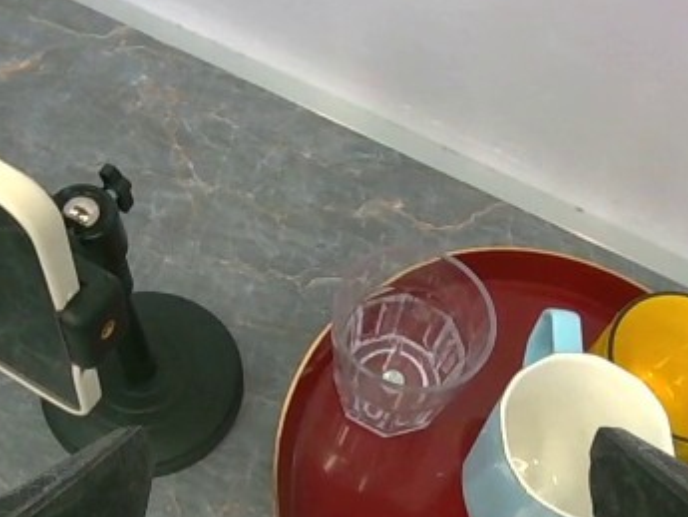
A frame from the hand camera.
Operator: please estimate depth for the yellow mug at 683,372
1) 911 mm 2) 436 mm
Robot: 2
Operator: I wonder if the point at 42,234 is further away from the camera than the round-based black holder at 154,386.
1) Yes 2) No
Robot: 2
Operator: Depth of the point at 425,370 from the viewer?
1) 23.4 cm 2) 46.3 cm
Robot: 2
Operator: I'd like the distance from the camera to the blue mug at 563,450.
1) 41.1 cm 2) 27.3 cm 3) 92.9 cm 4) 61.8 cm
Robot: 1
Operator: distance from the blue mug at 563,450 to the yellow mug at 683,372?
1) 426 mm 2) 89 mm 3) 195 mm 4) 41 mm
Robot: 2
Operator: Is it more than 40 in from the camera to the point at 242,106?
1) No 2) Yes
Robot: 1
